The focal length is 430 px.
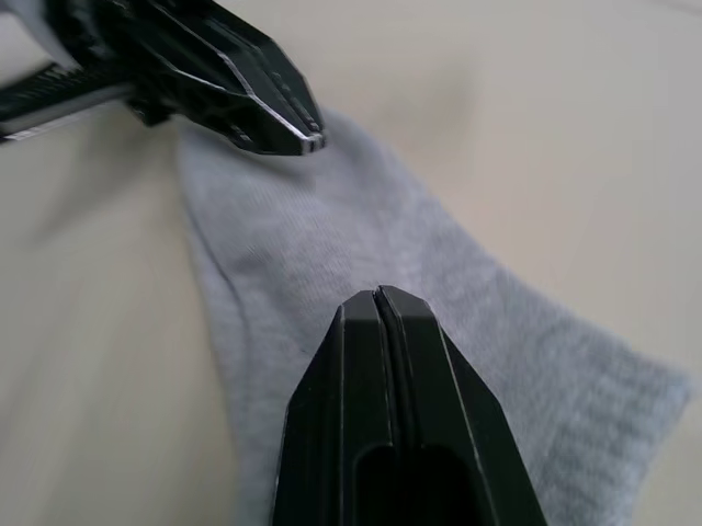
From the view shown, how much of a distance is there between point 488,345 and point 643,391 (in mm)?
29

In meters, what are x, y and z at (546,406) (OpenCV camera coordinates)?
(0.036, 0.027, 0.078)

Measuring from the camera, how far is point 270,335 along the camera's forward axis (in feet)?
0.365

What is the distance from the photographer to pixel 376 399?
0.197ft

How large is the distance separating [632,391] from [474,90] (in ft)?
0.509

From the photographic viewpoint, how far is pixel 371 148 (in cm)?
14.3

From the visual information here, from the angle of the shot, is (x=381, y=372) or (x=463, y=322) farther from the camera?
(x=463, y=322)

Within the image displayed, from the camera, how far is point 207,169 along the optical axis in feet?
0.483

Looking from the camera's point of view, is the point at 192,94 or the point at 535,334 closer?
the point at 535,334

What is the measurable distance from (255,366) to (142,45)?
10.2 centimetres

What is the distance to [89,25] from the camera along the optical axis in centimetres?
13.9

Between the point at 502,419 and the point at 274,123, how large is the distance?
0.301 ft

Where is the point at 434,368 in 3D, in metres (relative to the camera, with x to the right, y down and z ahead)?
(0.013, 0.016, 0.065)

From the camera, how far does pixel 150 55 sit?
12.8 centimetres

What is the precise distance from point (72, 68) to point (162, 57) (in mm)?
42

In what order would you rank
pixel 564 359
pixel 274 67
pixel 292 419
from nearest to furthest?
pixel 292 419 → pixel 564 359 → pixel 274 67

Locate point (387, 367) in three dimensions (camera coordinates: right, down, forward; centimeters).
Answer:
(0.6, 1.6, 6.6)

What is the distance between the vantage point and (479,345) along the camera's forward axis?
0.313 feet

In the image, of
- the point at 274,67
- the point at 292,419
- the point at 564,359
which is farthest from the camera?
the point at 274,67

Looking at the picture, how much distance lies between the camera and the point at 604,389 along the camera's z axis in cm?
7.7

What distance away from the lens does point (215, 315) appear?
0.123 m

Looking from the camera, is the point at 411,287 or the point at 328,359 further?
the point at 411,287

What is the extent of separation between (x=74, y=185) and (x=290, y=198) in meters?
0.114
